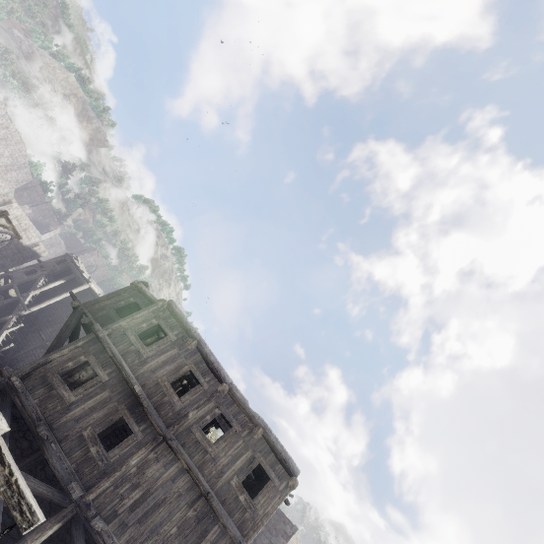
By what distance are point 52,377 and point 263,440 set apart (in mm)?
7817

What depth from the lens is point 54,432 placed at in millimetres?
10352

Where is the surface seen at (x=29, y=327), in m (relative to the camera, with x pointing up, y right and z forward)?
(-5.37, -22.81, 30.73)

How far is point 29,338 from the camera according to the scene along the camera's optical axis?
2982 centimetres

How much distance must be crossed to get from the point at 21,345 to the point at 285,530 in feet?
91.2

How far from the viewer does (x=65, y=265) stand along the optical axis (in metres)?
34.6

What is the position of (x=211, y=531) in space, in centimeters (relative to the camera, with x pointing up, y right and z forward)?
(-860, -199, 1022)

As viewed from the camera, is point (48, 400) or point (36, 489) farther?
point (48, 400)

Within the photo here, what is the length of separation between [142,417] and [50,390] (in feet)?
10.2

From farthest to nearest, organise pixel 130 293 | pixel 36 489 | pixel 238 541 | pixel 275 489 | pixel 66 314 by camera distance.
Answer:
pixel 66 314, pixel 130 293, pixel 275 489, pixel 238 541, pixel 36 489

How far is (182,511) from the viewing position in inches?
405

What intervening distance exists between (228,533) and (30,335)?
28.8 meters

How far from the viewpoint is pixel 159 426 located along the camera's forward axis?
11.2 meters

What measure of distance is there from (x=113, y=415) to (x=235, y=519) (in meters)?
5.52

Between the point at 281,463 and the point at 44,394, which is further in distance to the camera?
the point at 281,463

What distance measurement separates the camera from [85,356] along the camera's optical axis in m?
11.7

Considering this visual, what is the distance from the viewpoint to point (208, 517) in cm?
1033

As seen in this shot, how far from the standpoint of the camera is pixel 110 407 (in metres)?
11.2

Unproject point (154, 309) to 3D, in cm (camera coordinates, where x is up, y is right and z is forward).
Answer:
(-165, -493, 1348)

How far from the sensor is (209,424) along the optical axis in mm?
18673

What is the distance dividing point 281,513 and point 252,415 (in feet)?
64.2

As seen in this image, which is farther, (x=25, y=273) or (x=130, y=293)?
(x=25, y=273)

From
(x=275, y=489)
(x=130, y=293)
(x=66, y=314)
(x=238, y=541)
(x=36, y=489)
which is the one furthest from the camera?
(x=66, y=314)
